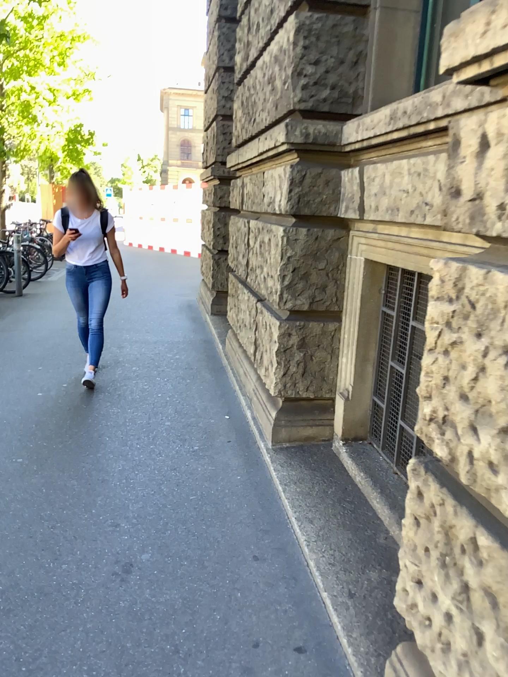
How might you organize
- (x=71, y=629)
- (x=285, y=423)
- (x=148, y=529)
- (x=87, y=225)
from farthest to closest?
1. (x=87, y=225)
2. (x=285, y=423)
3. (x=148, y=529)
4. (x=71, y=629)

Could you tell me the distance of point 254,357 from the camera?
12.0ft

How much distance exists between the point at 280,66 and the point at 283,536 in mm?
2442

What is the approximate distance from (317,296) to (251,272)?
0.76 metres

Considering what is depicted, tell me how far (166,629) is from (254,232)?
239cm

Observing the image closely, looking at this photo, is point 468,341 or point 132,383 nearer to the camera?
point 468,341

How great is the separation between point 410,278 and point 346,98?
3.22 feet

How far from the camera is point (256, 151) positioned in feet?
11.3

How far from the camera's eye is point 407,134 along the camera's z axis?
219cm

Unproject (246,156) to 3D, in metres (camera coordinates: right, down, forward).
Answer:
(-0.06, -1.19, 3.69)

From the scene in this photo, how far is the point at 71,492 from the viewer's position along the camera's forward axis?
2.78 meters

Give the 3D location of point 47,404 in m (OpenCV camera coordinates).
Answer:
(-1.47, 0.48, 3.98)

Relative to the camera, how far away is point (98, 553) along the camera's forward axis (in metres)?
2.31

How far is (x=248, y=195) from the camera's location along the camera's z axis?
376 centimetres

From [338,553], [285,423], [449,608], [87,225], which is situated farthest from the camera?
[87,225]

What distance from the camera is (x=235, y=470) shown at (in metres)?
3.03

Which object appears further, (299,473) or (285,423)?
(285,423)

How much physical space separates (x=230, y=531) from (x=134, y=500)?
0.54 m

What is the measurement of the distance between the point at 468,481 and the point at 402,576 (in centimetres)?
44

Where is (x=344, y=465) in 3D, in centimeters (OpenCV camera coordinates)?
(46, 67, 293)

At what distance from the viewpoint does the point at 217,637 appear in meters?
1.87

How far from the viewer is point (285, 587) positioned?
212cm
